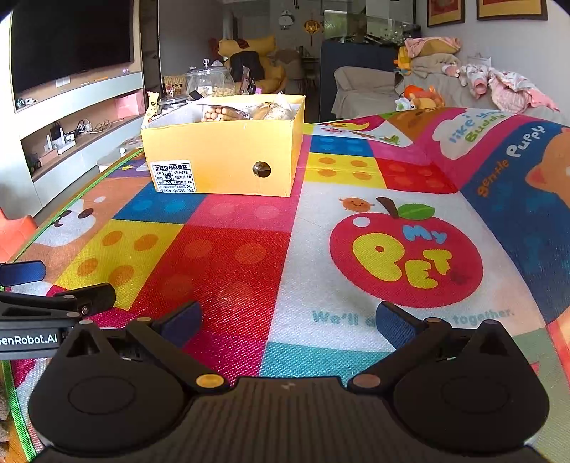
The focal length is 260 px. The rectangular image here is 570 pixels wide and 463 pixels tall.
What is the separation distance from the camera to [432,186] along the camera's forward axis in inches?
11.06

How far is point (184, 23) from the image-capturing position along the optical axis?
8.913 ft

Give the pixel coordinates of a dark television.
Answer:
(71, 43)

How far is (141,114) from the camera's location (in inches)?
93.50

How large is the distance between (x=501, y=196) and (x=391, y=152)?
20.1 centimetres

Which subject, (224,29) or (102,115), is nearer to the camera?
(102,115)

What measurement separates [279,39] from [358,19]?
250.7cm

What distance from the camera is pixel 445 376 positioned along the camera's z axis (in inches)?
2.02

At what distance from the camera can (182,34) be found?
279.1 centimetres

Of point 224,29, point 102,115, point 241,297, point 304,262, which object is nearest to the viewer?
point 241,297

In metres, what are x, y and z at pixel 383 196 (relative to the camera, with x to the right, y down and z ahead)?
(0.097, -0.044, 0.259)

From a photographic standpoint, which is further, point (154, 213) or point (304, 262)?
point (154, 213)

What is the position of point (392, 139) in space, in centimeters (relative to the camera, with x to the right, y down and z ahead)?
(20.5, -19.9, 47.2)

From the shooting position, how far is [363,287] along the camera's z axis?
16.4 centimetres

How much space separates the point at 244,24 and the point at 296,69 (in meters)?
2.707

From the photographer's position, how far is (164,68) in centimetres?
264.7

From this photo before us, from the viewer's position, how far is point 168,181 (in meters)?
0.254

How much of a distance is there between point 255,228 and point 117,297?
0.121m
